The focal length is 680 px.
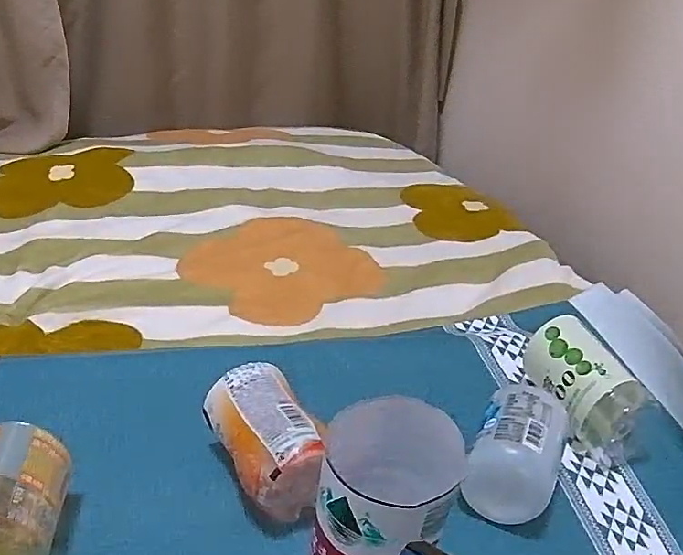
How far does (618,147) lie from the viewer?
112.4 centimetres

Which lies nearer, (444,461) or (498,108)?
(444,461)

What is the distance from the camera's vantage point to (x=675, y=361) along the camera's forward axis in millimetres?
517

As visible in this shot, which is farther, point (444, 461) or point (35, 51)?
point (35, 51)

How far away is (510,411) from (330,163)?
0.956 m

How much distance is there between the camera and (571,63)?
1192 mm

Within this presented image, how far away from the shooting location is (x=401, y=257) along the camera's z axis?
1.039m

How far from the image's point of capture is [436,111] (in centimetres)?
160.8

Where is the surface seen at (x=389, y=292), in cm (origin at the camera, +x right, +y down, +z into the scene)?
(6.8, 1.9, 95.3)

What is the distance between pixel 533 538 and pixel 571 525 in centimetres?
3.4

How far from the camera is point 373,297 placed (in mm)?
940

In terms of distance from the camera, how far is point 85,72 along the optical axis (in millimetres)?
1373

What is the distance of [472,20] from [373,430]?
1.361 metres

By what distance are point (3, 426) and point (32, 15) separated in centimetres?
107.1

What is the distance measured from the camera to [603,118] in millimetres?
1146

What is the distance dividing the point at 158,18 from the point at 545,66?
0.803 m

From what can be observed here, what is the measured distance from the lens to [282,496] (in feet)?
1.168

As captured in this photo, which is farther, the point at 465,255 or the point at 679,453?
the point at 465,255

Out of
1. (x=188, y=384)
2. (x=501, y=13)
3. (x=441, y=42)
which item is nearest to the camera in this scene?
(x=188, y=384)

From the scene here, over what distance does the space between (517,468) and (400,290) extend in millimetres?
591

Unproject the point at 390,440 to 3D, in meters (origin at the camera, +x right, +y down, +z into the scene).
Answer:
(0.021, 0.066, 0.275)

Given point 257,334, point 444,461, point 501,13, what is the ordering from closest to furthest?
point 444,461, point 257,334, point 501,13

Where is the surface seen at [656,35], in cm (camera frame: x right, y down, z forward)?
(53.5, -41.0, 99.6)
